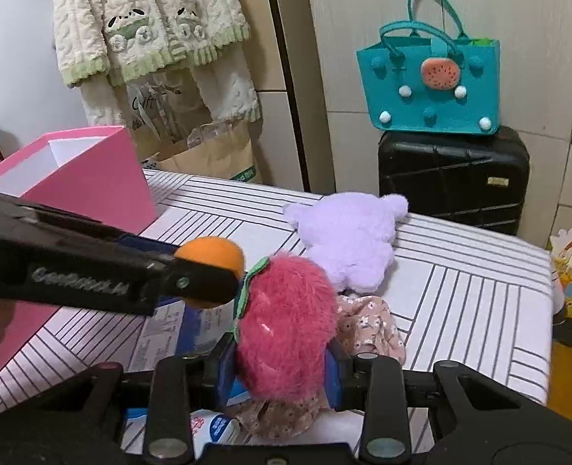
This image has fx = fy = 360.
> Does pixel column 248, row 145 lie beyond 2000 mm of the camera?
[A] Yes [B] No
[B]
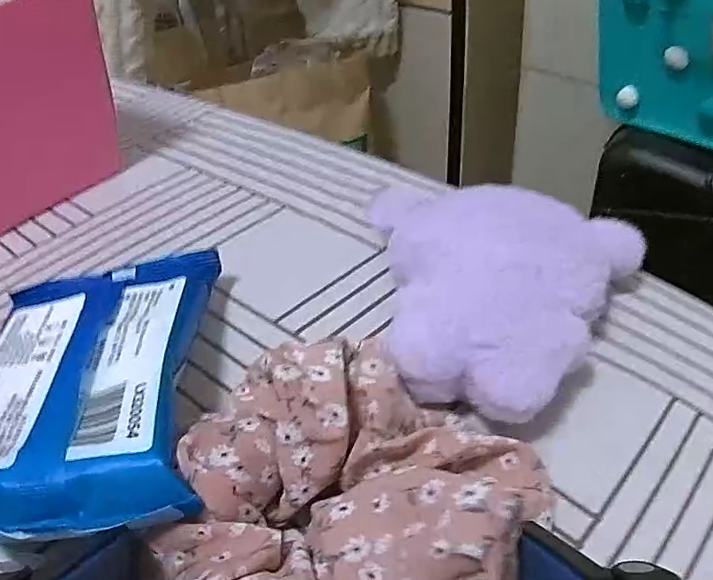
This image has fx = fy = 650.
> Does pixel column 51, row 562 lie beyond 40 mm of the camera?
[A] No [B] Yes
[B]
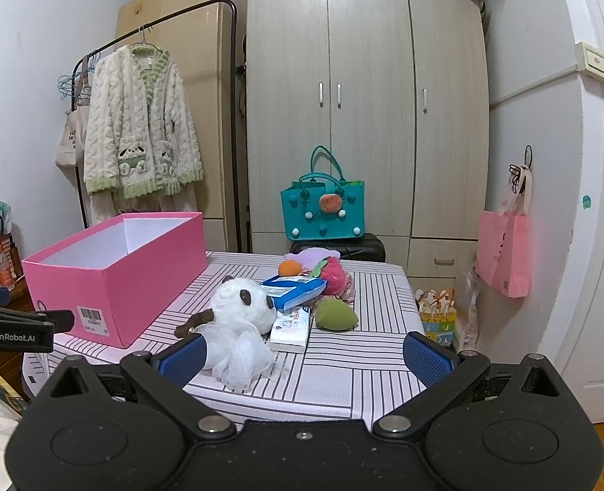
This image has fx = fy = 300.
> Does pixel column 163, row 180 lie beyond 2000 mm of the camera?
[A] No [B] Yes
[A]
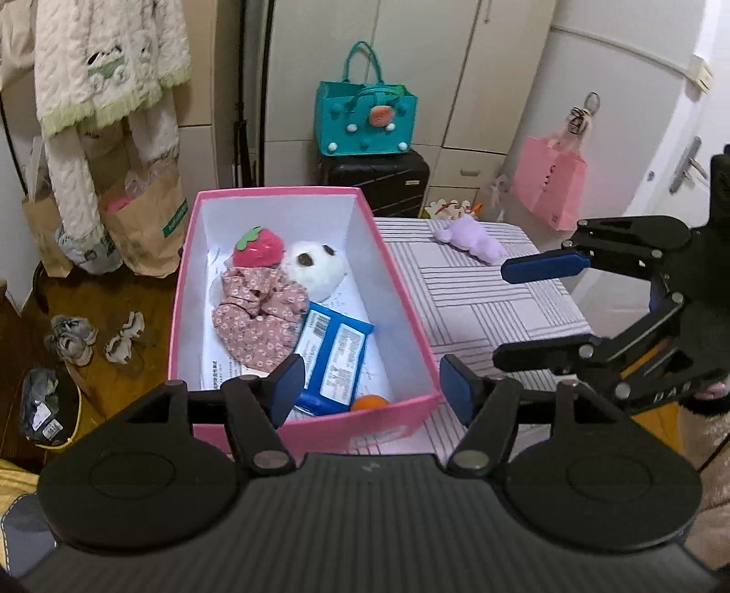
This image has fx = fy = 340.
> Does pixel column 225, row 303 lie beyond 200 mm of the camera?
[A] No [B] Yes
[B]
